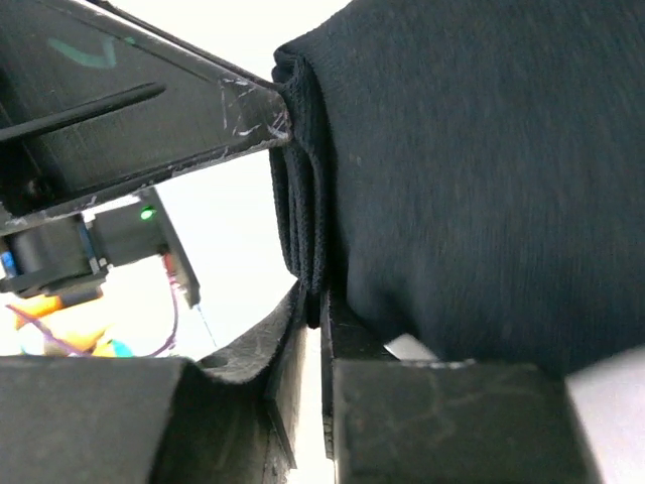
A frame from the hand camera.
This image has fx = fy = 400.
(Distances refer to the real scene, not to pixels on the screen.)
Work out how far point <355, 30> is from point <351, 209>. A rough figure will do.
about 0.05 m
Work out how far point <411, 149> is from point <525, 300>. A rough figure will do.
about 0.04 m
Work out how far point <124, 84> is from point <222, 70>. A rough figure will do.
about 0.03 m
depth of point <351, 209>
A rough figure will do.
about 0.11 m
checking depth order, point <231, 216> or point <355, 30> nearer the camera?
point <355, 30>
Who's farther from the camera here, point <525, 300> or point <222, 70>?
point <222, 70>
